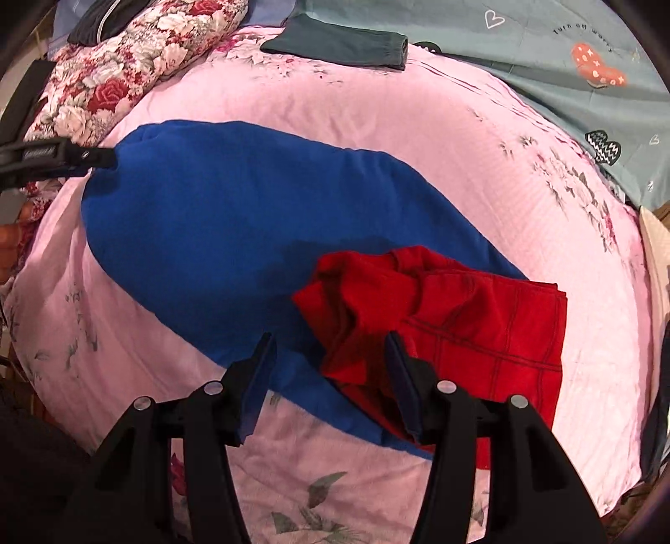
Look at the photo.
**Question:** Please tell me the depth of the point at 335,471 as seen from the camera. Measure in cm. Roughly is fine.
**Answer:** 12 centimeters

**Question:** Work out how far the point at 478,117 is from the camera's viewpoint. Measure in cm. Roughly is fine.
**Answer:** 31 centimeters

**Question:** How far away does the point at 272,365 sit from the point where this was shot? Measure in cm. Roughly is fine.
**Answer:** 11 centimeters

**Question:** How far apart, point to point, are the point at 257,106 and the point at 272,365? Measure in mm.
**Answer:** 298 millimeters

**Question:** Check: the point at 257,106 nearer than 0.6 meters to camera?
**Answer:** Yep

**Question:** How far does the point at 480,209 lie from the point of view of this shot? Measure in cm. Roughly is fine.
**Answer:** 23 centimeters

